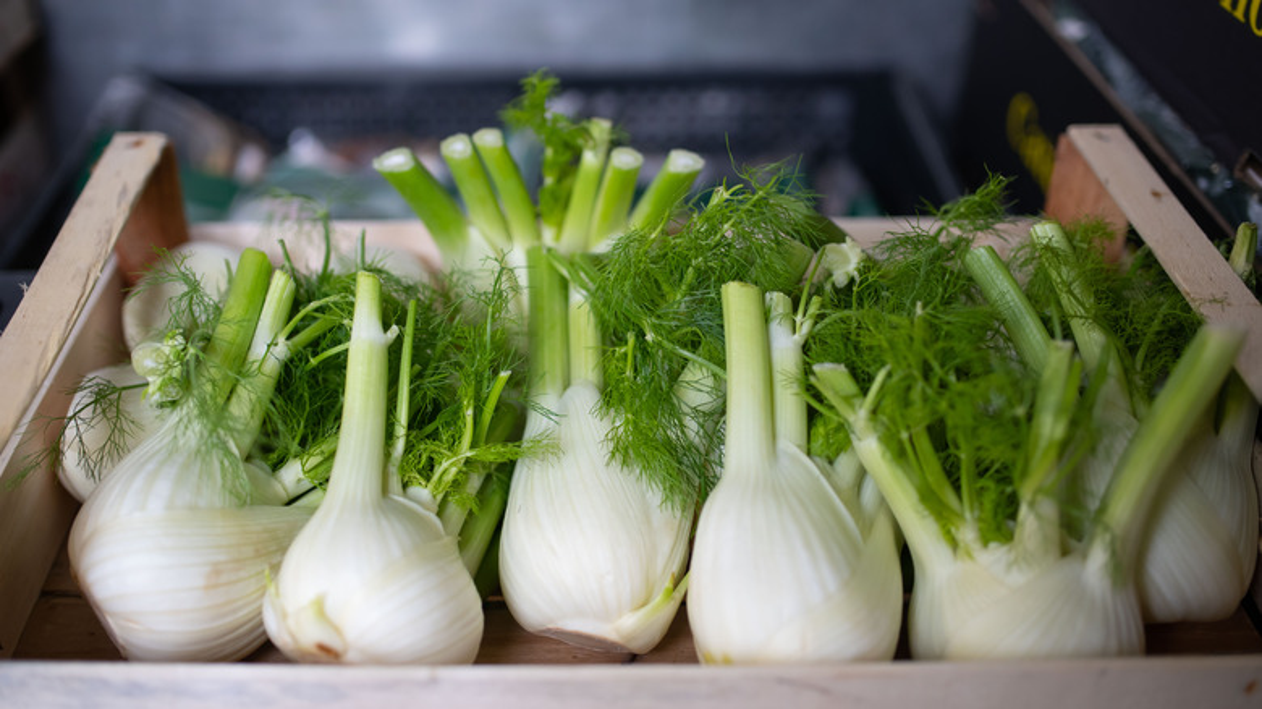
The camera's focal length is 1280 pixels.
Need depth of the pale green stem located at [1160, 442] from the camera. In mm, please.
547 mm
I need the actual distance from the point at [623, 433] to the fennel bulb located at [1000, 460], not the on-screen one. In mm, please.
180 mm
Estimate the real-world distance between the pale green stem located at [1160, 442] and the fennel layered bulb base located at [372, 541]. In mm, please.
344 mm
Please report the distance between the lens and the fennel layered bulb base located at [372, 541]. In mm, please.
567 mm
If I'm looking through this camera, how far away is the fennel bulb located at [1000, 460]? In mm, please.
555 mm
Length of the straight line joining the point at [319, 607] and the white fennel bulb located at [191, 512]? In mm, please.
77 mm
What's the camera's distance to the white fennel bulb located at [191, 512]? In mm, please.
577 mm
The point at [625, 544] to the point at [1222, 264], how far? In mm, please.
336 mm
